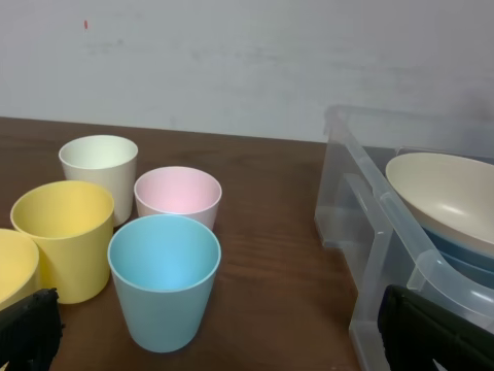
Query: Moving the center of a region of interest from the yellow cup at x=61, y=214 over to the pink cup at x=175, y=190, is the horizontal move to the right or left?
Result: right
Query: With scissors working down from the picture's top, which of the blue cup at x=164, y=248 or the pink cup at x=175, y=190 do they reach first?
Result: the pink cup
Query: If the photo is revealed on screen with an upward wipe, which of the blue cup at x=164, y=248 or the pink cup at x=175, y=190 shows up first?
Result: the blue cup
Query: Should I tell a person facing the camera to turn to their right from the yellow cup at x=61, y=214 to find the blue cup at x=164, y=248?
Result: no
